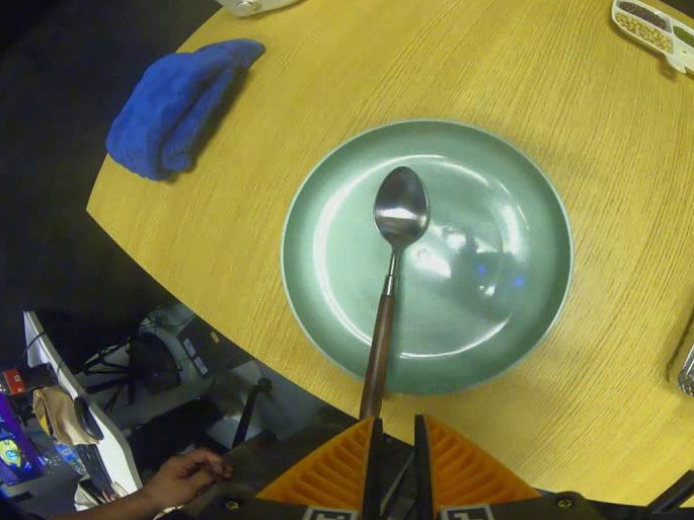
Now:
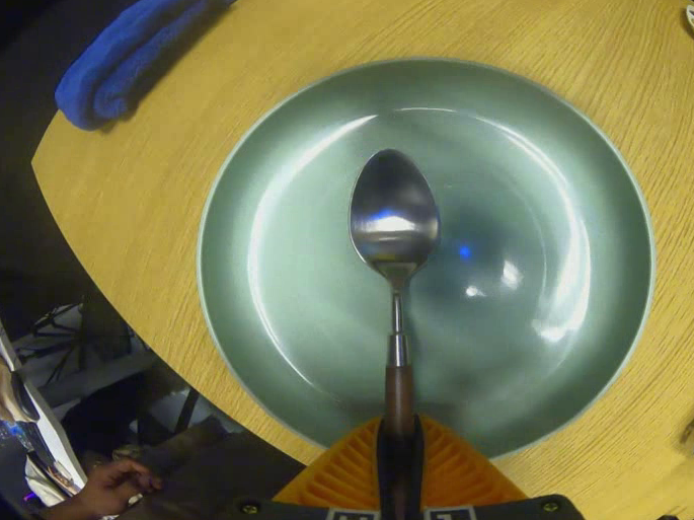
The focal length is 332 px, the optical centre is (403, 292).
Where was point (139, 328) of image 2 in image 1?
[223, 327]
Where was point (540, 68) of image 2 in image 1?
[482, 108]
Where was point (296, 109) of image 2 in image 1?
[329, 166]
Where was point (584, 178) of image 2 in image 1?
[517, 182]
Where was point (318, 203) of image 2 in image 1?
[352, 222]
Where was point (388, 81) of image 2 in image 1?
[382, 141]
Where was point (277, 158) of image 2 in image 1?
[322, 197]
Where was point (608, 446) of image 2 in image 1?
[591, 377]
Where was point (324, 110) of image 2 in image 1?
[346, 164]
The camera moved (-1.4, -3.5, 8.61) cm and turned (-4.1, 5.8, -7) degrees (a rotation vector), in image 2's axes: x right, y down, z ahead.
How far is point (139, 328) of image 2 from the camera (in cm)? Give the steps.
Same point in image 1: (223, 327)
Lens distortion: too large to triangulate
Estimated depth ≈ 18.1 cm
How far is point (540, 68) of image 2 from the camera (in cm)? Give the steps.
Same point in image 1: (482, 108)
Lens distortion: too large to triangulate
Estimated depth ≈ 13.4 cm
